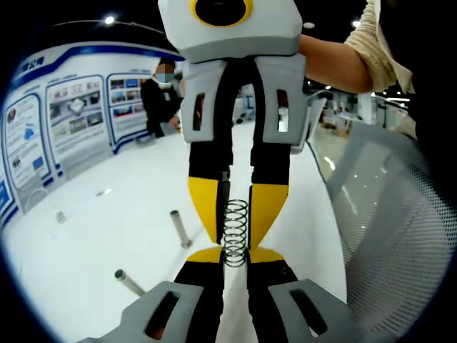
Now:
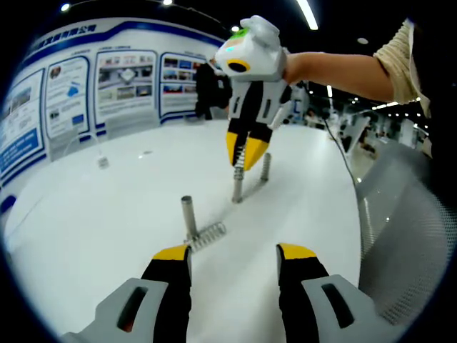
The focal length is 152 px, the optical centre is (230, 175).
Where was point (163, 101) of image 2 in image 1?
[115, 126]
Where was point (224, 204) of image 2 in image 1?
[175, 250]
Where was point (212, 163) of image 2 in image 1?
[160, 195]
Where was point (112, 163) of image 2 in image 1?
[69, 215]
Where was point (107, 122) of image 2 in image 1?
[62, 162]
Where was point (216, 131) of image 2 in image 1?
[167, 150]
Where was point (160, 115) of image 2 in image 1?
[114, 141]
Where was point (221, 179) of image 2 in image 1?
[170, 215]
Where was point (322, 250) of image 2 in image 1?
hidden
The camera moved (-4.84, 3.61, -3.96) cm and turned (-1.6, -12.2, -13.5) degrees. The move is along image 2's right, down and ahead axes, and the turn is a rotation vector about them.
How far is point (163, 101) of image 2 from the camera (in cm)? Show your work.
In image 1: (115, 126)
Lens distortion: too large to triangulate
Estimated depth ≈ 195.5 cm
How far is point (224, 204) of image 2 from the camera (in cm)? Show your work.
In image 1: (175, 250)
Lens distortion: too large to triangulate
Estimated depth ≈ 23.8 cm
